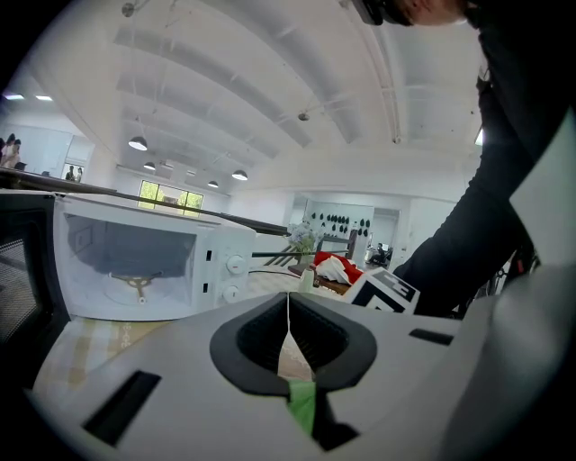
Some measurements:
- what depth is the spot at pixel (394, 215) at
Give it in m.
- 3.888 meters from the camera.
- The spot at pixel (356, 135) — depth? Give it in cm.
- 281.0 centimeters from the camera.
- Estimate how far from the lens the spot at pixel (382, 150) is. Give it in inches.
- Maybe 102.7 inches.
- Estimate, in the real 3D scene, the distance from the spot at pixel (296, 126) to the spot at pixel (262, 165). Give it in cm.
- They're about 234.0 centimeters apart.
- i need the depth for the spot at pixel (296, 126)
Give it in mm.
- 3095 millimeters or so.
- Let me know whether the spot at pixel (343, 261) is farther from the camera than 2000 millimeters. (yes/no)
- no
